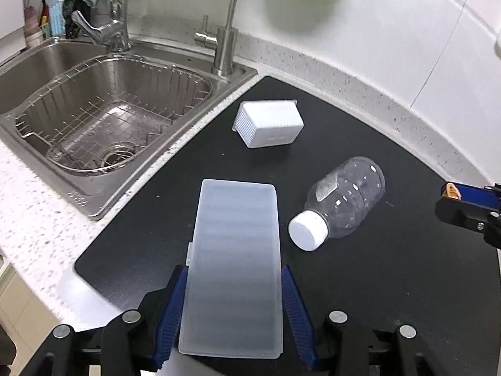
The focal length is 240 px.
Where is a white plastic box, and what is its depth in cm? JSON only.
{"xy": [268, 124], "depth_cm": 25.8}
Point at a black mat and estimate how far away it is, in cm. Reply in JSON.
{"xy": [371, 271], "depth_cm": 22.2}
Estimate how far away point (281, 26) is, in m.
0.37
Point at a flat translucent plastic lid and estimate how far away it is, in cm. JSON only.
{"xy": [234, 266], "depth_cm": 12.3}
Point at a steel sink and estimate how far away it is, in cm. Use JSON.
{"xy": [94, 121], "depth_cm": 47.0}
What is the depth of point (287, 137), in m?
0.29
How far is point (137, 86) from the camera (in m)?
0.45
